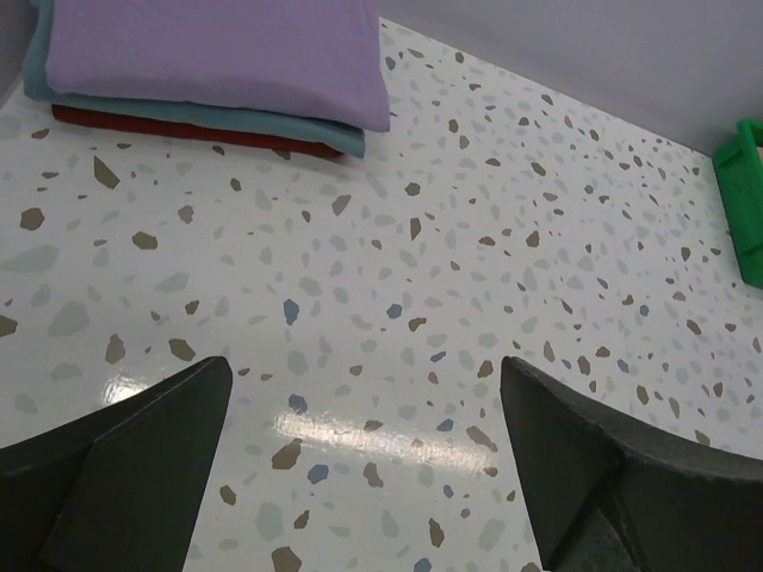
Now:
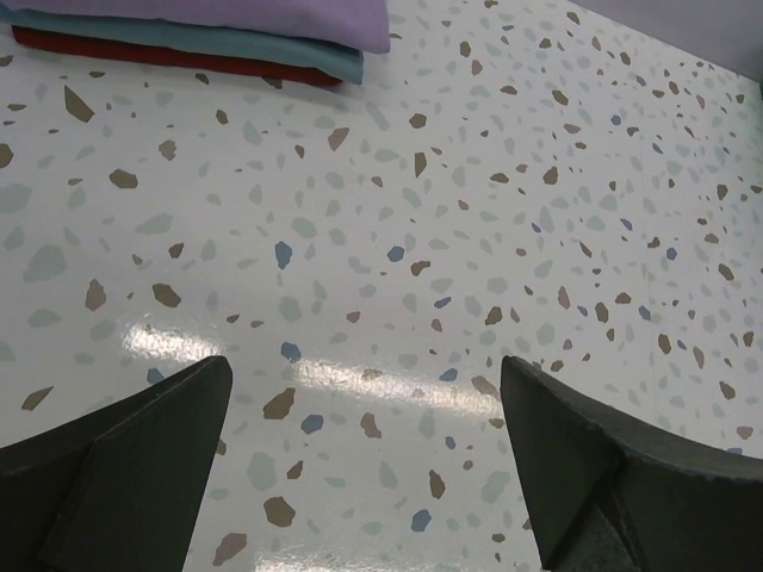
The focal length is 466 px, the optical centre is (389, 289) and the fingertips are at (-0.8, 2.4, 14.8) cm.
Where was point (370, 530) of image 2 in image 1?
out of view
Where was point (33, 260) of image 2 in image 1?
[58, 316]
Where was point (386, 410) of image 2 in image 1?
[387, 460]
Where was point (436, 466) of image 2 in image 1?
[435, 515]
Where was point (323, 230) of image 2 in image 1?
[328, 289]
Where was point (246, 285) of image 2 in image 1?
[256, 340]
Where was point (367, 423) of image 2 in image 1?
[370, 472]
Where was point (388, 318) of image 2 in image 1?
[388, 371]
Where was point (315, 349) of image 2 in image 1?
[320, 401]
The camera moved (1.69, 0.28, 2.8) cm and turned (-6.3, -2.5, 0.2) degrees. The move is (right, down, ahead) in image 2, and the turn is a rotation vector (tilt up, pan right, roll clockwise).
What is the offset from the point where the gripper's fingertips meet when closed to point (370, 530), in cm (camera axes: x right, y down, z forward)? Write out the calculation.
In image 1: out of view, so can't triangulate
Estimated depth ~ 30.7 cm
Right of the camera = (x - centre x) * depth / focal length = (370 - 389) * 30.7 / 466 = -1.3 cm
Down from the camera = (y - centre y) * depth / focal length = (530 - 289) * 30.7 / 466 = 15.9 cm
Offset = (right, down, depth) - fingertips = (-1.3, 15.9, 30.7) - (-0.8, 2.4, 14.8) = (-0.5, 13.5, 15.9) cm
Between the fingers? no
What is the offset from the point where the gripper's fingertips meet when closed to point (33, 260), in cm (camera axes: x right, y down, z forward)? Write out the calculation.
In image 1: (58, 316)
Lens distortion: small
Corrected for the turn = (58, 316) rotated by (6.3, 2.5, -0.2) degrees = (88, 266)
Parallax in x = 88 - 33 = 55 px
Pixels from centre = 88 - 389 = -301 px
Depth = (focal length * move right - pixels from centre * move ahead) / parallax = (466 * 1.69 - (-301) * 2.8) / 55 = (787.54 - (-842.8)) / 55 = 1630.34 / 55 = 29.6 cm
Right of the camera ~ -22.9 cm
Down from the camera ~ -1.9 cm
Offset = (right, down, depth) - fingertips = (-22.9, -1.9, 29.6) - (-0.8, 2.4, 14.8) = (-22.1, -4.3, 14.8) cm
Between the fingers? no
